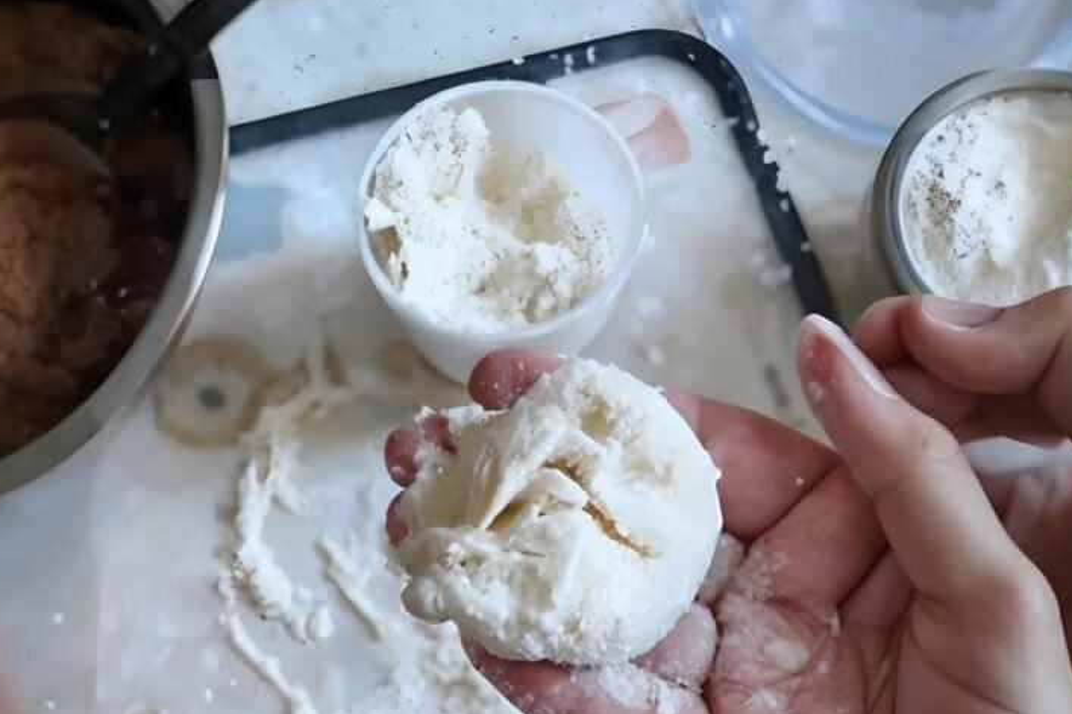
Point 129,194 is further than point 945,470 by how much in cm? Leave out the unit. 10.9
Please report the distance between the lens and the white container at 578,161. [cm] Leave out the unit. 58.7
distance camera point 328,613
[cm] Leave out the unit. 58.8
